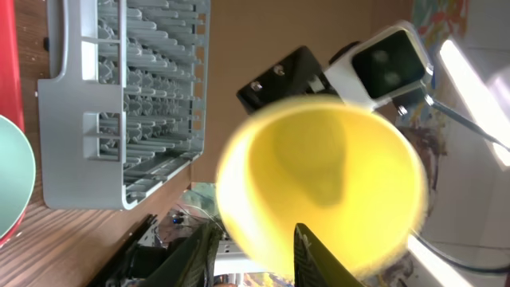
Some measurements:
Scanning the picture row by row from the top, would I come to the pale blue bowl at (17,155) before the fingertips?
Yes
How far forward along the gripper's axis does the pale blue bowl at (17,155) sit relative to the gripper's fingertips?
14.2 cm
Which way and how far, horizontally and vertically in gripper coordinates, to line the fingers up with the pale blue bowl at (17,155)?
Left by 22.6 cm, down by 4.4 cm
